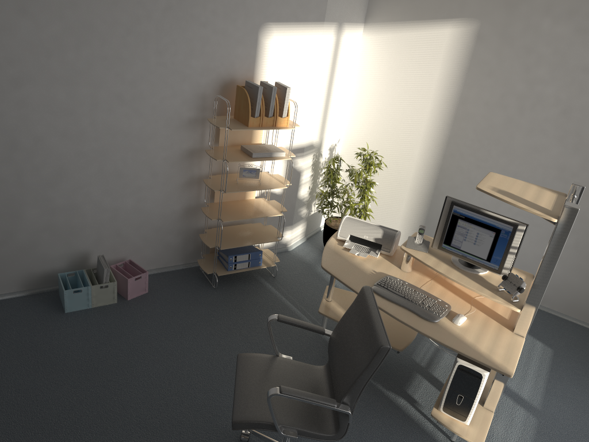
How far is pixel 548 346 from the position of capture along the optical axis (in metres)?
4.21

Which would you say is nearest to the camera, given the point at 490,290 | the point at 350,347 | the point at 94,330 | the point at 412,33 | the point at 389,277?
the point at 350,347

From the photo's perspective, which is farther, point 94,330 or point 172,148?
point 172,148

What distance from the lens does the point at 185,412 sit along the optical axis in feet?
10.0

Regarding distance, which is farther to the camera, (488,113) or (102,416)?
(488,113)

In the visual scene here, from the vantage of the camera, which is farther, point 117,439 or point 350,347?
point 117,439

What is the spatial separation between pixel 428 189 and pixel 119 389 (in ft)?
10.8

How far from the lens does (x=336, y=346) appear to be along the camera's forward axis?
2636 mm

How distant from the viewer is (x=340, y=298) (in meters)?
3.91

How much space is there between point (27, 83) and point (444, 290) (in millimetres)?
3004

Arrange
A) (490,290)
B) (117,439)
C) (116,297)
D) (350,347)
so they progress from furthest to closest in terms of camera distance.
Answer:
1. (116,297)
2. (490,290)
3. (117,439)
4. (350,347)

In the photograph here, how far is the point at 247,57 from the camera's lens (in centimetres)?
397

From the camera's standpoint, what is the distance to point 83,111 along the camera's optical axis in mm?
3512

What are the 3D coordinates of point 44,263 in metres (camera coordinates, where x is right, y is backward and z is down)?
(-1.88, -3.84, 0.32)

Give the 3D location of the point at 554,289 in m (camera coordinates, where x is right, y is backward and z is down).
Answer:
(2.37, -4.65, 0.62)

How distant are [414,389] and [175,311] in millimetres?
1848

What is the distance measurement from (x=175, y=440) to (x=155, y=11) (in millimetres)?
2742

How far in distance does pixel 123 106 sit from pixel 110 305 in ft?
4.88

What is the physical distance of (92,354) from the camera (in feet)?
11.1

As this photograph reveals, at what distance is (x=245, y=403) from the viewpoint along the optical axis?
8.11ft

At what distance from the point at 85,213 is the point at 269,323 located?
1.91m

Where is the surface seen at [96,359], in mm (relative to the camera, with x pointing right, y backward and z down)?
(-1301, -3350, 909)

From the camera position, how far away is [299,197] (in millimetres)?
4913
